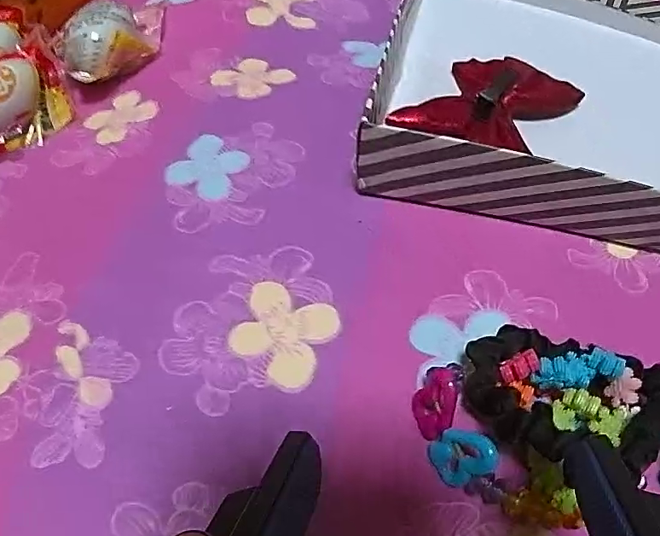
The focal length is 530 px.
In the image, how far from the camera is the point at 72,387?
168mm

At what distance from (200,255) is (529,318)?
4.95 inches

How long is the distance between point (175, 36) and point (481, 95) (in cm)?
19.8

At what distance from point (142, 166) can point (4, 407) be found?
0.120 metres

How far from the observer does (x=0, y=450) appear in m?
0.154

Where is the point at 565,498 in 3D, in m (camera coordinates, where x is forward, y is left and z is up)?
(0.128, -0.065, -0.066)

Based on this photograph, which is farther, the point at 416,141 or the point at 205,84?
the point at 205,84

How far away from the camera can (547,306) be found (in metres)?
0.183

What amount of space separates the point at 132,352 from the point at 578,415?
151mm

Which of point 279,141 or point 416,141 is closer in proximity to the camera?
point 416,141

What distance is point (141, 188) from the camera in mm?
222

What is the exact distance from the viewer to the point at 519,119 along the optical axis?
0.246m

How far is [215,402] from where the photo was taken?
16.5 cm

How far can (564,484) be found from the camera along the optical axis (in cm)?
13.2

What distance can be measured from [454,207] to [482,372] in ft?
0.264

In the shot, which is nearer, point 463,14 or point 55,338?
point 55,338

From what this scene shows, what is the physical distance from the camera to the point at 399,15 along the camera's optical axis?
0.787 feet

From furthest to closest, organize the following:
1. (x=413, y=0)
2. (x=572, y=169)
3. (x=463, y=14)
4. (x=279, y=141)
(x=463, y=14) → (x=413, y=0) → (x=279, y=141) → (x=572, y=169)

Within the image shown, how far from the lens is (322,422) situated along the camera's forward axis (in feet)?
0.524

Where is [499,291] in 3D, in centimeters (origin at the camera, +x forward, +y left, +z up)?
(18.8, -6.3, -0.8)

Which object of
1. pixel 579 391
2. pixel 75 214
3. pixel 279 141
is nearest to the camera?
pixel 579 391

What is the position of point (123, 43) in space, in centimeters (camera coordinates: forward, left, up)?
(25.4, 11.8, 12.2)

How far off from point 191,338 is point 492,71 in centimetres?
19.2
